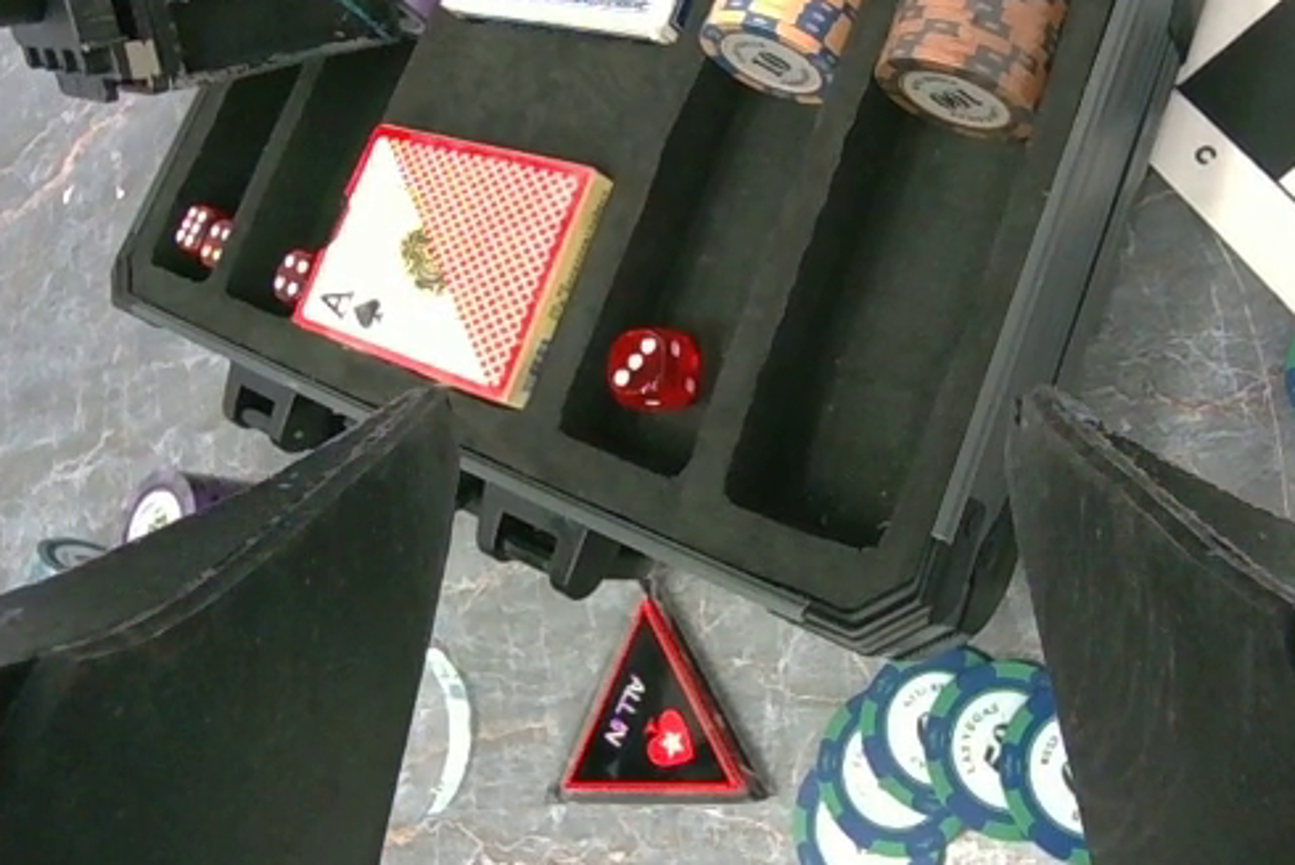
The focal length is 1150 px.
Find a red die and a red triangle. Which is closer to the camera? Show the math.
Red die: pixel (659, 355), depth ≈ 28.5 cm
Red triangle: pixel (659, 752), depth ≈ 31.4 cm
Comparison: 28.5 < 31.4
Answer: red die
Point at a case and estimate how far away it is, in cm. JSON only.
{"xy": [868, 249], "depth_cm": 28.5}
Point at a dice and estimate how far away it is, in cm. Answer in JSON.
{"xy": [292, 276], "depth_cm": 36.6}
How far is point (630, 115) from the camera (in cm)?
31.0
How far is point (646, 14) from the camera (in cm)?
31.0
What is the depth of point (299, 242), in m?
0.390
